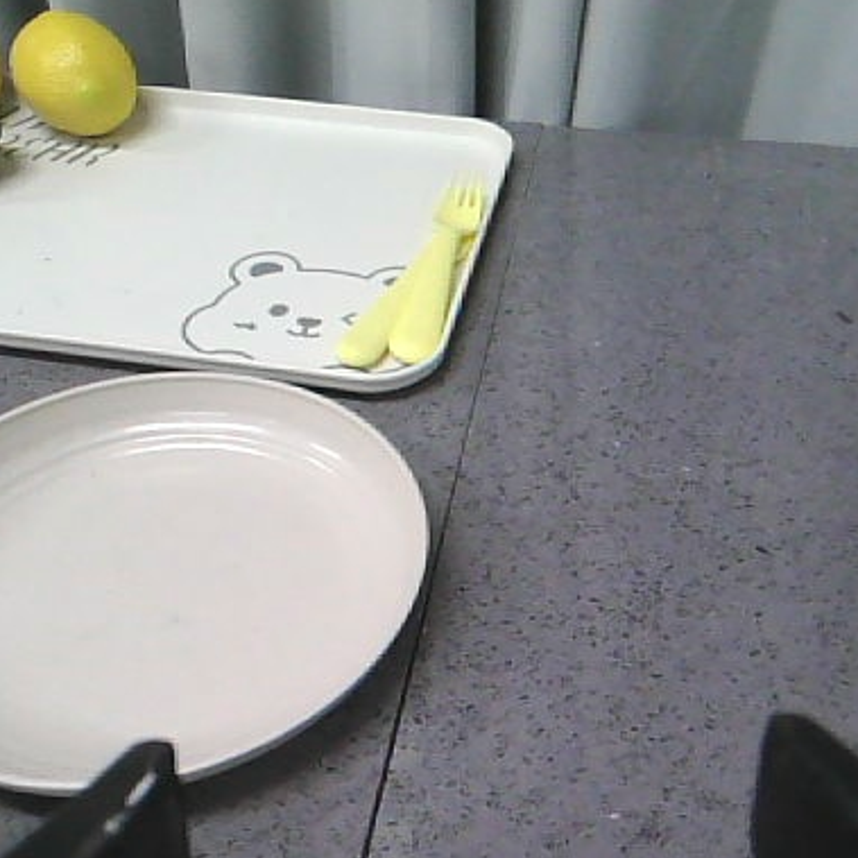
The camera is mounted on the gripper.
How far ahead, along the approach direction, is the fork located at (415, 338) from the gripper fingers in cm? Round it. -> 41
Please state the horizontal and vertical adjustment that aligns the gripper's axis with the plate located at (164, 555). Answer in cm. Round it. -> 12 to the left; 9 down
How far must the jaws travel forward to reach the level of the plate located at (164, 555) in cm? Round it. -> 29
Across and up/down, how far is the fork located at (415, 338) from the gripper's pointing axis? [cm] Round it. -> 3 to the left; 4 down
